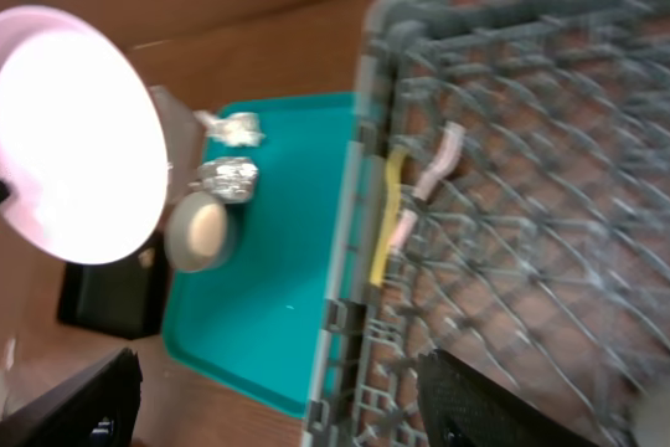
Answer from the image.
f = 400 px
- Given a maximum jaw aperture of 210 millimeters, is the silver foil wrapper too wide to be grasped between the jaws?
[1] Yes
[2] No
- 2
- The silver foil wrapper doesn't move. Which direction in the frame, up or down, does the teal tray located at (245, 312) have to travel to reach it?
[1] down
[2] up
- 2
